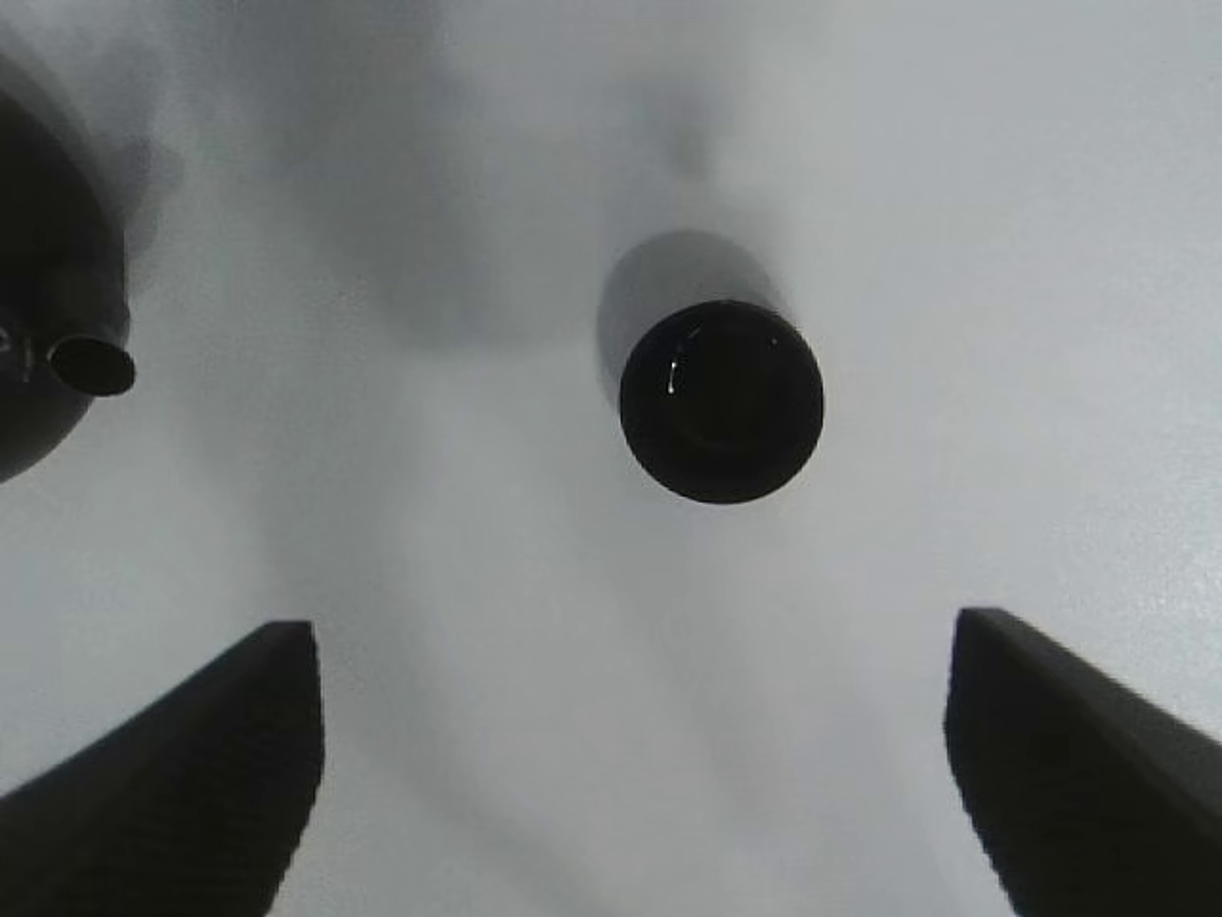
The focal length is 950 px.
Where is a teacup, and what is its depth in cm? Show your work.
Location: (720, 400)
Opposite edges: (619, 402), (823, 402)
Span in the image = 823 - 619 = 204 px
True span ≈ 4.9 cm
Depth = focal length * true span / span in the image = 950 * 4.9 / 204 = 22.8 cm
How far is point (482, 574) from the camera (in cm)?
28.4
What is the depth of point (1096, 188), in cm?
22.3
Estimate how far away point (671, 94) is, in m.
0.240
